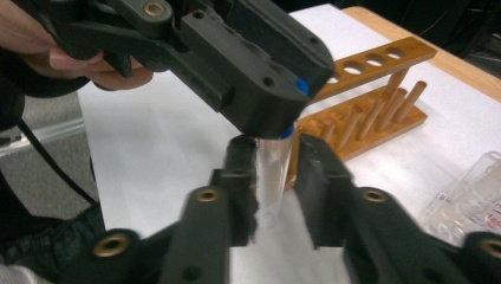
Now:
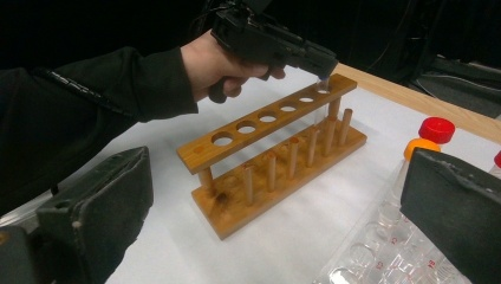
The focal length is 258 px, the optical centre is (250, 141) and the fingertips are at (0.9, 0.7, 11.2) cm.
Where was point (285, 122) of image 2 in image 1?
[347, 86]
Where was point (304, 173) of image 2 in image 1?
[353, 146]
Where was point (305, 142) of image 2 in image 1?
[364, 113]
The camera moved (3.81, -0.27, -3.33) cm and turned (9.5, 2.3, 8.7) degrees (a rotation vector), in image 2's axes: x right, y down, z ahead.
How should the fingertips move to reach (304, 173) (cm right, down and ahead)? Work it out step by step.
Same point in image 1: (353, 146)
Lens distortion: small
Without the rotation = (353, 146) rotated by (-9.5, -2.3, -8.7) degrees = (345, 174)
Shift in x = 345 − 304 = 41 px
Pixels from centre = 345 − 250 = 95 px
Depth = (focal length × move right − pixels from centre × move ahead) / shift = (258 × 3.81 − 95 × (-3.33)) / 41 = (982.98 − (-316.35)) / 41 = 1299.33 / 41 = 31.7 cm
Right of the camera = (x − centre x) × depth / focal length = (304 − 250) × 31.7 / 258 = 6.6 cm
Down from the camera = (y − centre y) × depth / focal length = (173 − 141) × 31.7 / 258 = 3.9 cm
Offset = (right, down, depth) − fingertips = (6.6, 3.9, 31.7) − (0.9, 0.7, 11.2) = (5.7, 3.2, 20.5) cm
Between the fingers? no
